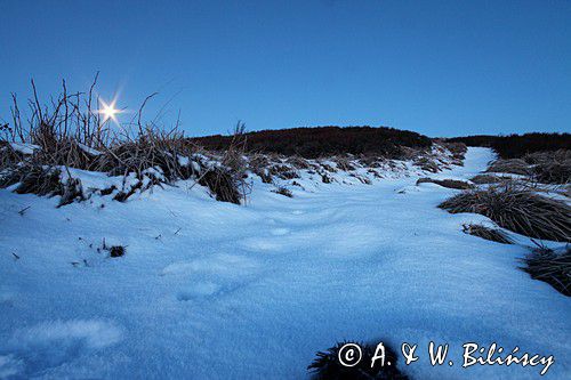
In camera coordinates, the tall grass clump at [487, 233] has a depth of 256 centimeters.
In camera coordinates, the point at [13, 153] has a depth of 277 centimeters.
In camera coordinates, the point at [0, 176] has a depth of 265 centimeters.
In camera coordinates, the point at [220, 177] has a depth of 358 centimeters.
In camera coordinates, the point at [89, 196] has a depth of 250 centimeters.
